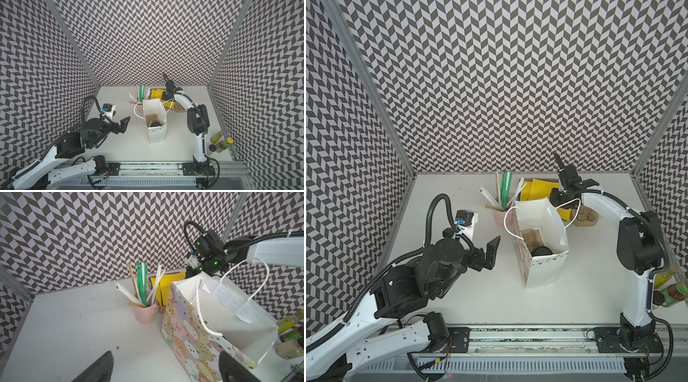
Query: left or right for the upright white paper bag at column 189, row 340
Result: right
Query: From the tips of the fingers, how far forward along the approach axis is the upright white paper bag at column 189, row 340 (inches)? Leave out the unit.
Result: 5.4
